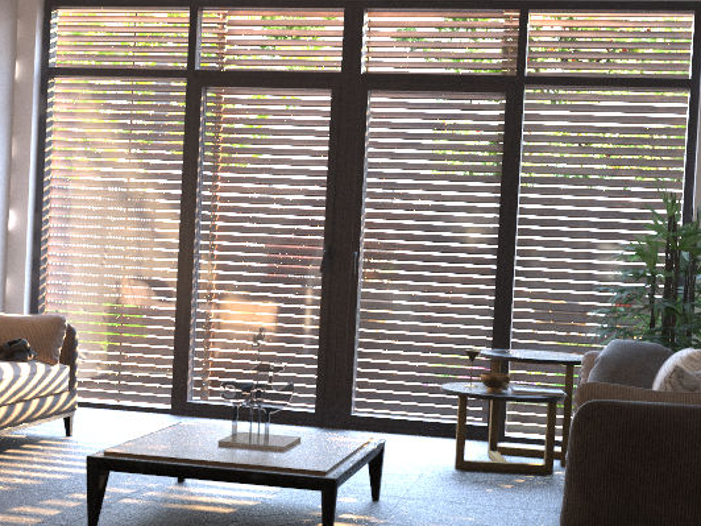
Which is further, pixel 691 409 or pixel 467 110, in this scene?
pixel 467 110

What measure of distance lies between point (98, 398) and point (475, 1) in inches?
151

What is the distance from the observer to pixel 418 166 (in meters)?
7.92

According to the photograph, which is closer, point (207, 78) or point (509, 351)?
point (509, 351)

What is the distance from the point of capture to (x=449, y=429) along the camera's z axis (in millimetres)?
7780

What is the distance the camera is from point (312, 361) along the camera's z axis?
805 cm

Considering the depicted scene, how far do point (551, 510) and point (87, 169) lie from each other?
444cm

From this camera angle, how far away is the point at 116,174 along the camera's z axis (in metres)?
8.37

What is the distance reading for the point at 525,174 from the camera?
7771 millimetres

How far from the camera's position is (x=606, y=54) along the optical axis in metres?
7.67

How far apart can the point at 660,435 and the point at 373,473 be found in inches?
70.2

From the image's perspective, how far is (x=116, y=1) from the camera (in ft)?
27.2

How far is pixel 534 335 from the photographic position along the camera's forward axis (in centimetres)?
775

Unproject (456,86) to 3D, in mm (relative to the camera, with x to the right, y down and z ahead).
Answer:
(705, -1173, 7795)

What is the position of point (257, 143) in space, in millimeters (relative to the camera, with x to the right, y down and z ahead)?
(-647, -834, 8151)

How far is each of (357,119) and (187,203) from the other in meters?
1.33

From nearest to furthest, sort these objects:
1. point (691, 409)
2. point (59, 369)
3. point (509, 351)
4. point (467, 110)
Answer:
point (691, 409) < point (59, 369) < point (509, 351) < point (467, 110)

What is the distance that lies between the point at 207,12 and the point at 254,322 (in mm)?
2197

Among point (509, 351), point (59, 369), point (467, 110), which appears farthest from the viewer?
point (467, 110)

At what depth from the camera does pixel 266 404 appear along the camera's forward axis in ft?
16.9

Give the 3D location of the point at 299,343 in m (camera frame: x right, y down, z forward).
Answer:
(-0.35, 0.56, 8.08)

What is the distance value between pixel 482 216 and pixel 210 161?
1957 millimetres
